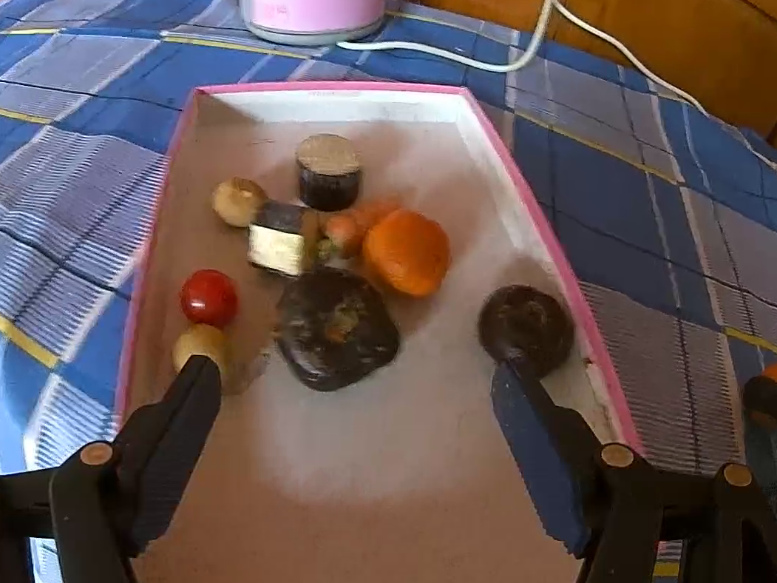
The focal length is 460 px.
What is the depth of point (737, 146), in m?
0.355
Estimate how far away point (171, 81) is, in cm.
34.6
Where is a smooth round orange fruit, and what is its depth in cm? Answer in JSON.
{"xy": [405, 248], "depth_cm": 18.8}
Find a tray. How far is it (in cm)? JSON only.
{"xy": [368, 516], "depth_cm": 14.4}
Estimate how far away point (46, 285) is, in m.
0.198
